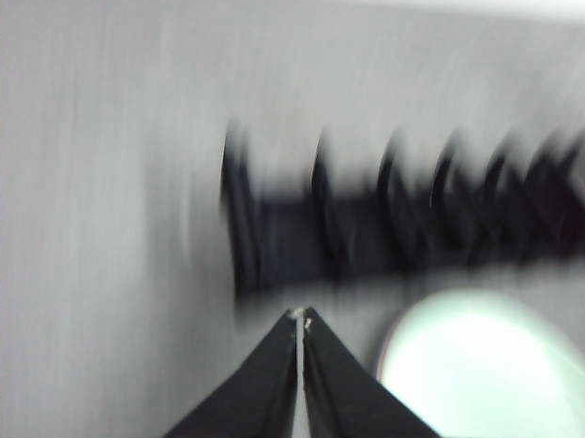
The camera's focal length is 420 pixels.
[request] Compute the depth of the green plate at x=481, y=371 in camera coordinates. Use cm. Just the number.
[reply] 36.5
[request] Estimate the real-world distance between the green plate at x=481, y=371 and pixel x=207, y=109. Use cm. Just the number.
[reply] 38.4
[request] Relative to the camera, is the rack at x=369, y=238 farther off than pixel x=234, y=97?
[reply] no
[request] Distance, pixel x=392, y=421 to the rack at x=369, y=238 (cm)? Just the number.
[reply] 34.8
